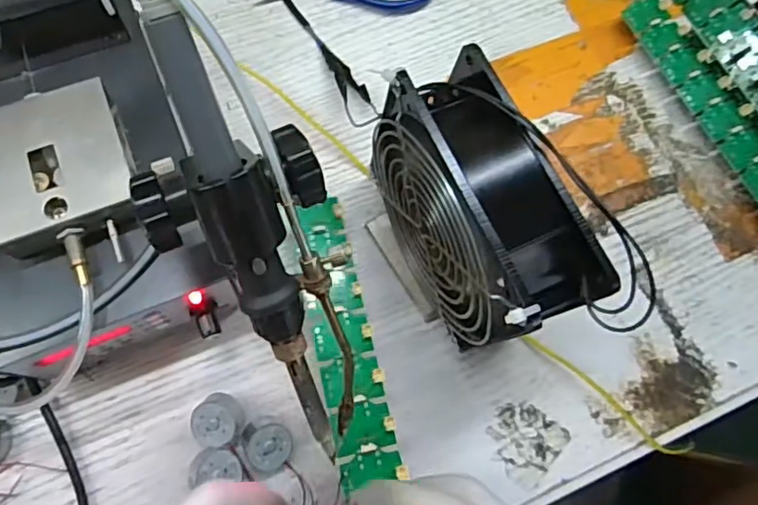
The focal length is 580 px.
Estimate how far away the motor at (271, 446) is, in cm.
29.8
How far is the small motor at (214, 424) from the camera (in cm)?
30.4
